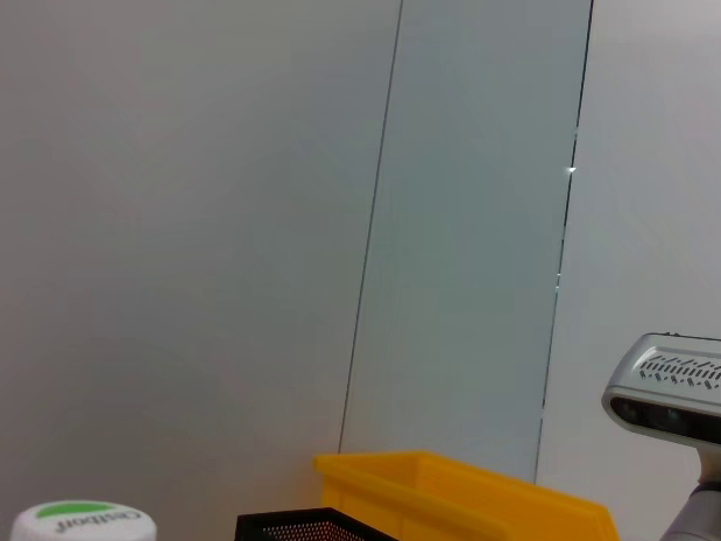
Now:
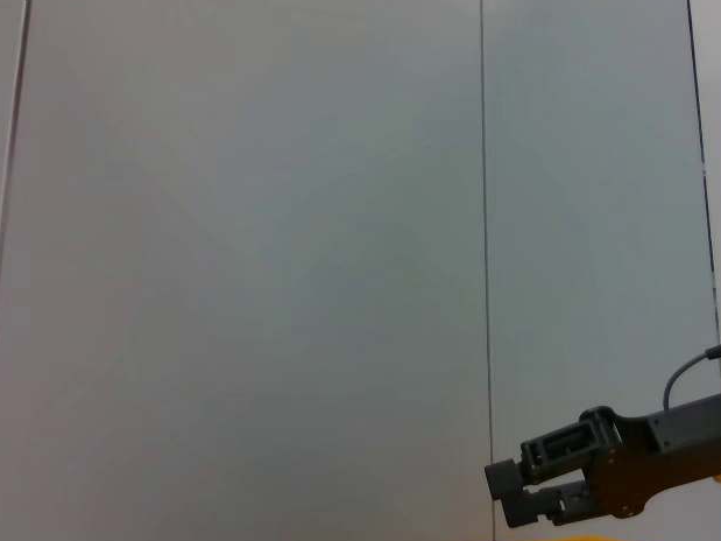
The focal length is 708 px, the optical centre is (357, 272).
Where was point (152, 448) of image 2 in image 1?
[17, 333]
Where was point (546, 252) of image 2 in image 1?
[430, 188]
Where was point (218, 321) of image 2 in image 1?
[103, 210]
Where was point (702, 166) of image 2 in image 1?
[576, 128]
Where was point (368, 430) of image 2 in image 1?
[241, 338]
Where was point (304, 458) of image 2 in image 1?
[175, 359]
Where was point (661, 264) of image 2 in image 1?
[524, 214]
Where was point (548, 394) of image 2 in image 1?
[408, 322]
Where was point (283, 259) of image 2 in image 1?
[179, 155]
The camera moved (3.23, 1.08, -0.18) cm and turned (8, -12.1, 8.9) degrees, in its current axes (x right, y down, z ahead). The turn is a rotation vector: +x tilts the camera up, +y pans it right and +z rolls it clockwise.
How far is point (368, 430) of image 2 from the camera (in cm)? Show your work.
Same point in image 1: (241, 338)
Lens distortion: small
Corrected for the turn = (241, 338) rotated by (-8, 12.1, -8.9) degrees = (410, 444)
Disparity in x = 410 − 368 = 42 px
Pixels from centre = 410 − 357 = 53 px
Depth = (focal length × move right − pixels from centre × move ahead) ÷ disparity = (708 × 3.23 − 53 × (-0.18)) ÷ 42 = (2286.84 − (-9.54)) ÷ 42 = 2296.38 ÷ 42 = 54.7 cm
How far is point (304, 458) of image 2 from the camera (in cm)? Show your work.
Same point in image 1: (175, 359)
Lens distortion: small
Corrected for the turn = (175, 359) rotated by (-8, 12.1, -8.9) degrees = (348, 474)
Disparity in x = 348 − 304 = 44 px
Pixels from centre = 348 − 357 = -9 px
Depth = (focal length × move right − pixels from centre × move ahead) ÷ disparity = (708 × 3.23 − (-9) × (-0.18)) ÷ 44 = (2286.84 − 1.62) ÷ 44 = 2285.22 ÷ 44 = 51.9 cm
